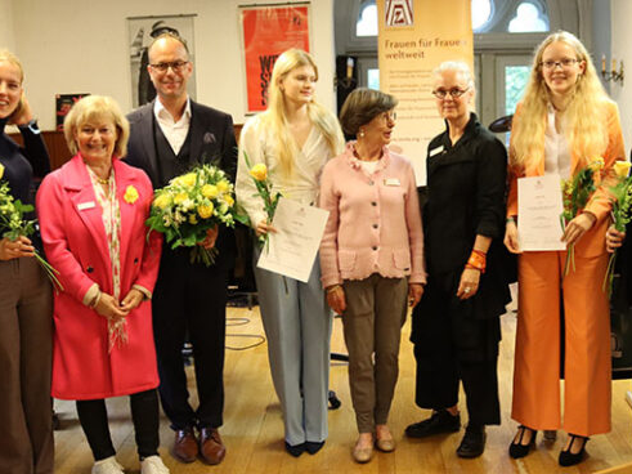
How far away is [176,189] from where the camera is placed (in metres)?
2.91

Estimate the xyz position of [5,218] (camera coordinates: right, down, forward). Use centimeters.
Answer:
(-102, -6, 269)

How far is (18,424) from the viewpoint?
2.92 meters

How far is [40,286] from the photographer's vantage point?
2.88 meters

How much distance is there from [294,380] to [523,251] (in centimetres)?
106

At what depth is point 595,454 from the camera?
3299 millimetres

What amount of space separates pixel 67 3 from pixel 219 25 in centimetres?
140

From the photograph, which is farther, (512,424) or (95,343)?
(512,424)

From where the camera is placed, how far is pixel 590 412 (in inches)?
123

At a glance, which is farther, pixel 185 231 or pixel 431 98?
pixel 431 98

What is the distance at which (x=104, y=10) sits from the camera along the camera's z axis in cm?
735

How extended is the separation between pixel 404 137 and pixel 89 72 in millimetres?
3353

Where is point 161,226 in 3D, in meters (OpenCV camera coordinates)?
(-0.55, -0.04, 2.90)

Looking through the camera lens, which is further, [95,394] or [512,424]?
[512,424]

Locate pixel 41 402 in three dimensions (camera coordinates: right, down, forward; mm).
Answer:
(-999, 603, 2967)

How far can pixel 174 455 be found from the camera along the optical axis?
11.2 ft

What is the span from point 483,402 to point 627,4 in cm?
509

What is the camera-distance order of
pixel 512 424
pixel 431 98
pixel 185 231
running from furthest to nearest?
1. pixel 431 98
2. pixel 512 424
3. pixel 185 231

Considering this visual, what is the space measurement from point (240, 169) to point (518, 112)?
110 centimetres

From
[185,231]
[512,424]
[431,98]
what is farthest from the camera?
[431,98]

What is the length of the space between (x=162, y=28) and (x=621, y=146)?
5288mm

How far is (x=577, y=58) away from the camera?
2.90 meters

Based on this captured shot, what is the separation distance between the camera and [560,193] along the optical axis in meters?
2.90
